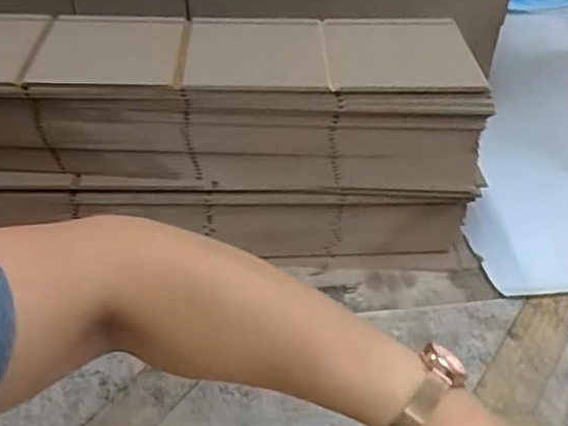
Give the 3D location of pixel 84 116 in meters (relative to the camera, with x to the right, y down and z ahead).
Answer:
(-0.144, -0.070, 0.453)

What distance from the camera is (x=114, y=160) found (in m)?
0.49

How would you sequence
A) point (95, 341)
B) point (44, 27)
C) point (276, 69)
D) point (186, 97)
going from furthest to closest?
point (276, 69), point (44, 27), point (186, 97), point (95, 341)

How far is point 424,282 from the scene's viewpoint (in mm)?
562

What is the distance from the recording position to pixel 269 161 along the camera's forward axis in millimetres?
494

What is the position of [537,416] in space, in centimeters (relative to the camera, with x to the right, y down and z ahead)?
(17.5, 14.1, 45.5)

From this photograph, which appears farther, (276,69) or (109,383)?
(276,69)

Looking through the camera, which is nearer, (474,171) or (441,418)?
(441,418)

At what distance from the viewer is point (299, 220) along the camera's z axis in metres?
0.54

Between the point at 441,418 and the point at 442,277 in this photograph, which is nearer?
the point at 441,418

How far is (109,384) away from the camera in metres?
0.45

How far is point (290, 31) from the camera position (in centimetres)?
51.4

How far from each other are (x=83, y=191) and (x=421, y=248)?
29.6 cm

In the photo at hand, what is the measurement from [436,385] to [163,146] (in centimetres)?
26.0

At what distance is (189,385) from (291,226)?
0.524 feet

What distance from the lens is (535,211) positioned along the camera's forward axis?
2.321ft

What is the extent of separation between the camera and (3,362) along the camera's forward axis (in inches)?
10.89

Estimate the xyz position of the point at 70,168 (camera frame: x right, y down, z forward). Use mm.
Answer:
(-166, -34, 488)

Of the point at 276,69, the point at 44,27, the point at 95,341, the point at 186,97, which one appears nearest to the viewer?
the point at 95,341

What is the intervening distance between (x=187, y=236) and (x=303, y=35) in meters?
0.24

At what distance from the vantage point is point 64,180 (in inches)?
19.37

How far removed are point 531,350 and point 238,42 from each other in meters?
0.34

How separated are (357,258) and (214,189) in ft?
0.49
